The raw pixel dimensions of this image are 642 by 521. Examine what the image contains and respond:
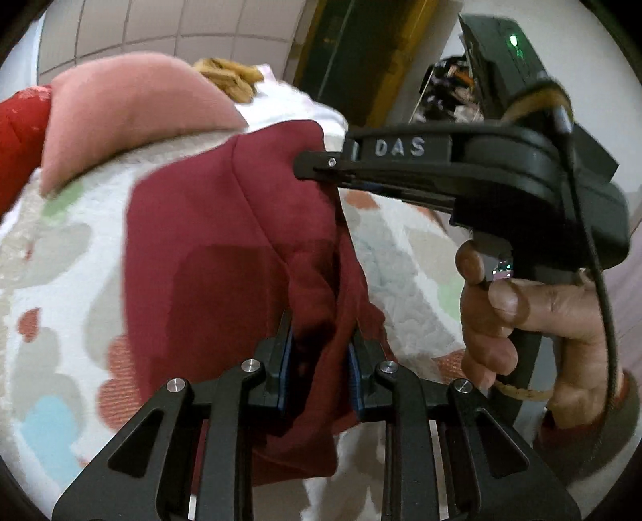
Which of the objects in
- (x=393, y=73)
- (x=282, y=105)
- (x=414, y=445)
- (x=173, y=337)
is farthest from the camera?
(x=393, y=73)

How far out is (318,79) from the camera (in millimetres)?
2353

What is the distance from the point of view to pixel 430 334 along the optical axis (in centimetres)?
23.8

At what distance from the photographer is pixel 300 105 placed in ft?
2.078

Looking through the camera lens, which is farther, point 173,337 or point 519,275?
point 173,337

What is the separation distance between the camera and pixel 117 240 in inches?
8.22

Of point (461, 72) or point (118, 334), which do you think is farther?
point (461, 72)

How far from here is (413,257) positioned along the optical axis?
1.023ft

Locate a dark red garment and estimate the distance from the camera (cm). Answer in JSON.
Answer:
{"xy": [225, 257], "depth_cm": 13.4}

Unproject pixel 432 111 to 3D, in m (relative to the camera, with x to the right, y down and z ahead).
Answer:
(0.955, -1.255, 1.615)

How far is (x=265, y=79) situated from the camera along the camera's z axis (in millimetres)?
797

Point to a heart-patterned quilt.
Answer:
[52, 249]

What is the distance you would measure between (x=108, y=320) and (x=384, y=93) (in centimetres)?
264.2

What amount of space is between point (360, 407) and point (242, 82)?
80.5cm

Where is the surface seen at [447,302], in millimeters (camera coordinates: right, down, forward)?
(162, 50, 275)

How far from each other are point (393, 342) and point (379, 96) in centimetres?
259.9

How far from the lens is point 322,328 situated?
104 millimetres

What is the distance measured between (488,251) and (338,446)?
166mm

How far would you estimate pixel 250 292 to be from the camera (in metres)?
0.127
